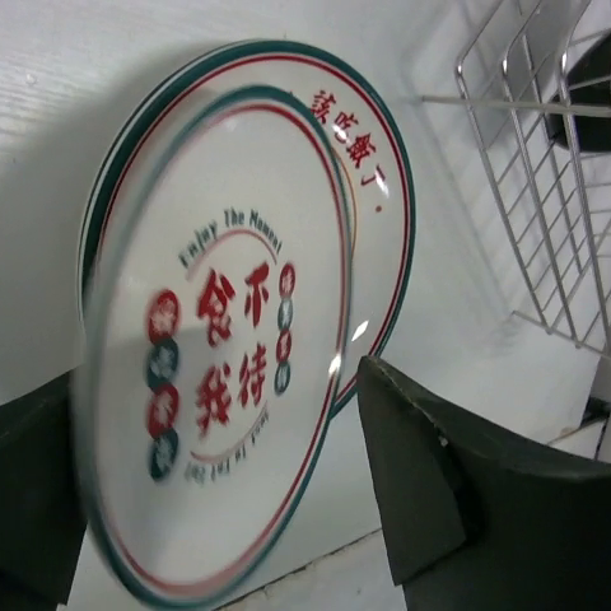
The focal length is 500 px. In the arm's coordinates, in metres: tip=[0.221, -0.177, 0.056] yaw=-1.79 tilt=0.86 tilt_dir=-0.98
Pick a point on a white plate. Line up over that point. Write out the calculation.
White plate: at (355, 117)
Where the gripper would land: (142, 319)
Gap right in the picture ≈ 0.098 m
Gap up in the picture ≈ 0.077 m
Picture right, in the arm's axes = (cos(yaw), sin(yaw)) = (cos(-1.79), sin(-1.79)) = (-0.217, -0.976)
Picture up, in the arm's axes = (-sin(yaw), cos(yaw)) = (0.976, -0.217)
Move = gap right * picture right + gap up * picture up = 0.098 * (-0.217, -0.976) + 0.077 * (0.976, -0.217) = (0.054, -0.112) m
Goal = tip + move = (0.221, -0.177) + (0.054, -0.112) = (0.275, -0.289) m
Distance to move = sqrt(0.054^2 + (-0.112)^2) = 0.124 m
Lined up before the move (within 0.02 m)? 0.124 >= 0.02, so no
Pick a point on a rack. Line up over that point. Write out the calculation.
Rack: at (564, 200)
Where the gripper would land: (142, 319)
Gap right in the picture ≈ 0.387 m
Gap up in the picture ≈ 0.024 m
Picture right, in the arm's axes = (cos(yaw), sin(yaw)) = (cos(-1.79), sin(-1.79)) = (-0.217, -0.976)
Picture up, in the arm's axes = (-sin(yaw), cos(yaw)) = (0.976, -0.217)
Move = gap right * picture right + gap up * picture up = 0.387 * (-0.217, -0.976) + 0.024 * (0.976, -0.217) = (-0.061, -0.383) m
Goal = tip + move = (0.221, -0.177) + (-0.061, -0.383) = (0.160, -0.560) m
Distance to move = sqrt((-0.061)^2 + (-0.383)^2) = 0.388 m
Lined up before the move (within 0.02 m)? 0.388 >= 0.02, so no
